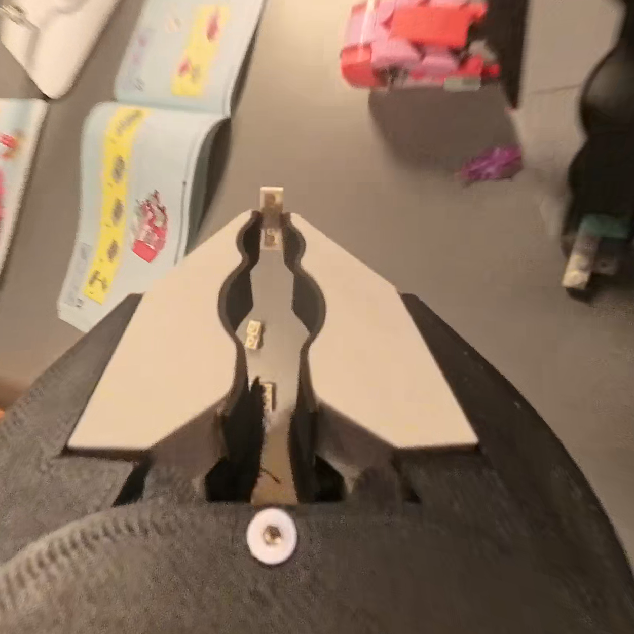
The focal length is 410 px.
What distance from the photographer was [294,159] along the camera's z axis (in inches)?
9.77

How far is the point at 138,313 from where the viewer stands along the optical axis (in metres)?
0.087

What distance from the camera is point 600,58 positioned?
131 mm

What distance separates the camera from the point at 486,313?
20.8 cm

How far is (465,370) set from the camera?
0.083 m

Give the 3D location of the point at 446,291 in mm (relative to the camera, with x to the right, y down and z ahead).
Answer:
(64, -16, 215)

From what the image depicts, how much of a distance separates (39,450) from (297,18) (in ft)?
0.942

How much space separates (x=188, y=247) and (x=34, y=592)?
255mm

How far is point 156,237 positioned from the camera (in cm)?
28.9

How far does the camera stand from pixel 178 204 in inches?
10.62

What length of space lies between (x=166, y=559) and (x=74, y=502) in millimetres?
18

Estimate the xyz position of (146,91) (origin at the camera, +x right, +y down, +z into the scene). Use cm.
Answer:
(-13.7, -18.1, 29.2)

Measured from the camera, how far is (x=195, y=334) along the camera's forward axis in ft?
0.275

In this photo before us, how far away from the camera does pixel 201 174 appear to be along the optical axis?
264 millimetres

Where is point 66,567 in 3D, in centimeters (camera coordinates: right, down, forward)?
(-2.9, 2.8, 4.9)
